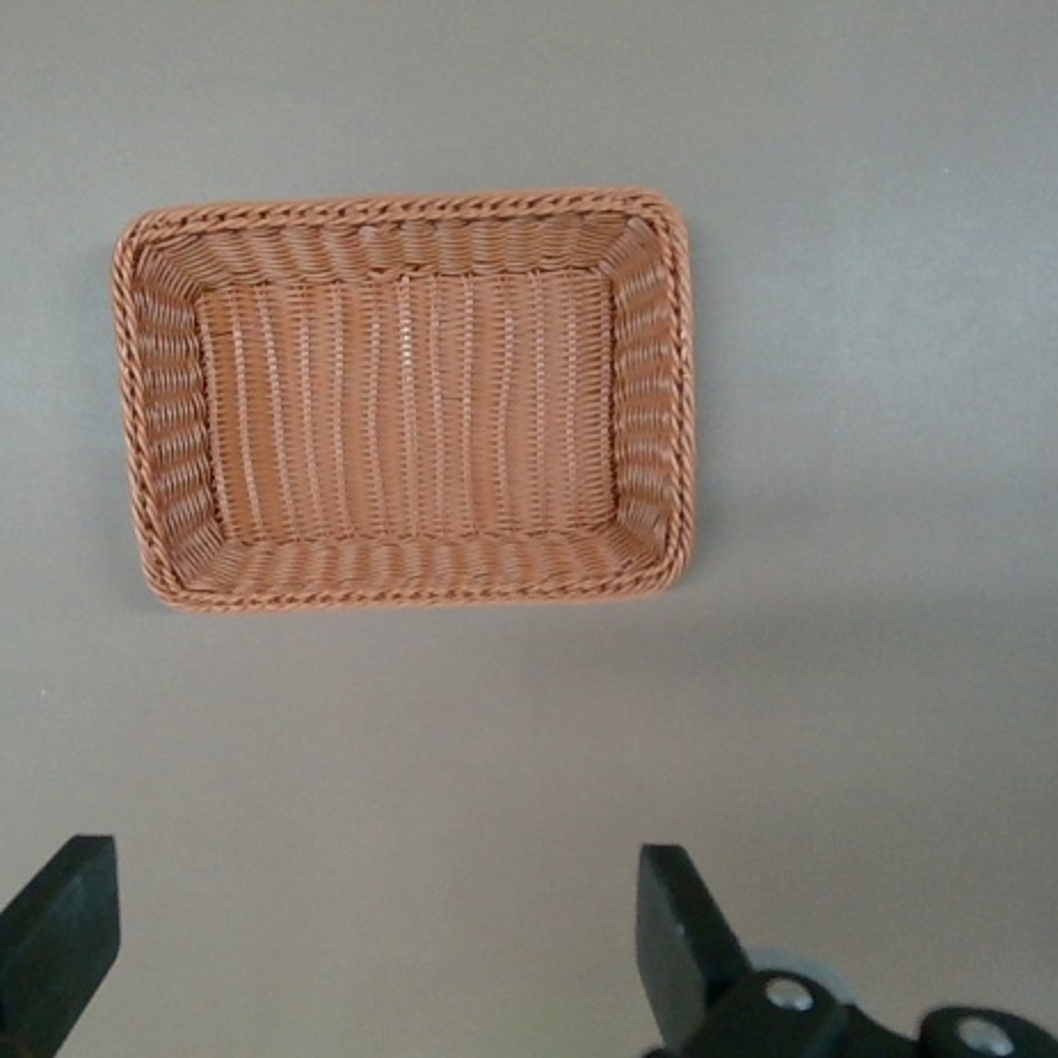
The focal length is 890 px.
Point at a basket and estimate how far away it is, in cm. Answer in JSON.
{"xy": [398, 401], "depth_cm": 59.2}
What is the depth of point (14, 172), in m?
0.58
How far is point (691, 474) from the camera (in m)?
0.54
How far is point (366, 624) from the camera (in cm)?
62.3
